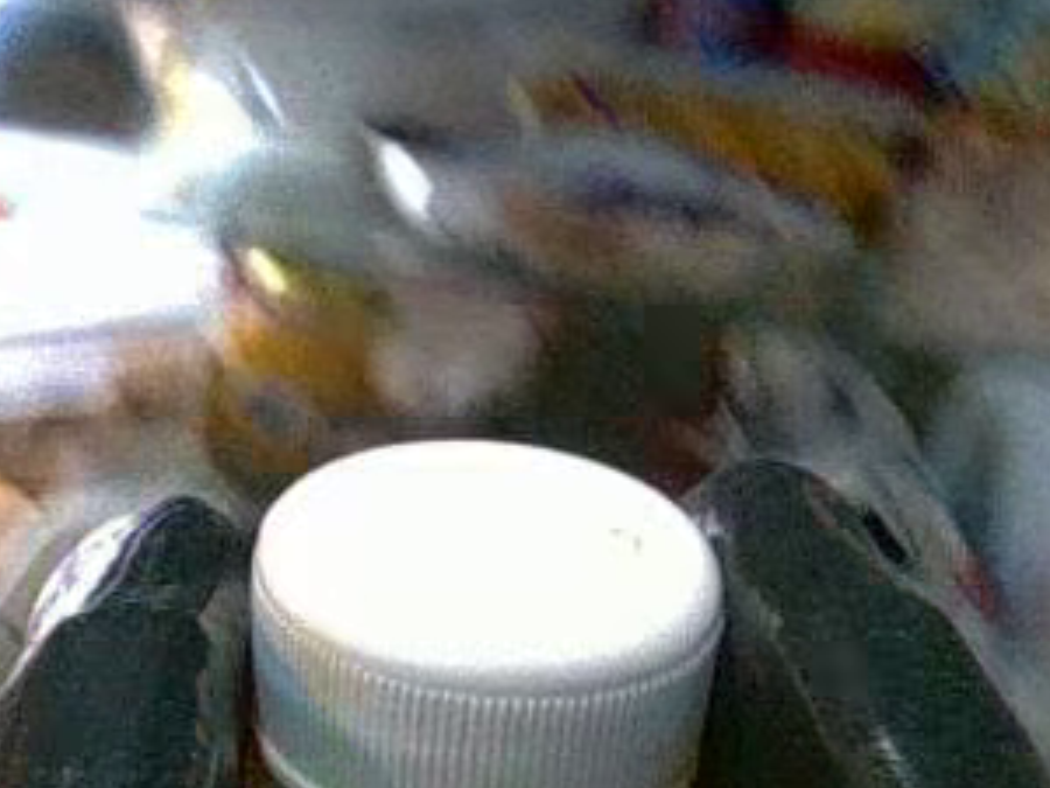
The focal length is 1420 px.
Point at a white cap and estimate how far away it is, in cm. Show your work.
Position in the image: (484, 614)
Endpoints: (257, 651), (715, 651)
Size in the image = 715 − 257 = 458 px
True size ≈ 2.5 cm
Distance = focal length × true size ÷ size in the image = 1420 × 2.5 ÷ 458 = 7.8 cm
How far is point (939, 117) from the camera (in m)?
0.555
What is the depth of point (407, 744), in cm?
7.3
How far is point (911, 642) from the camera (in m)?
0.071
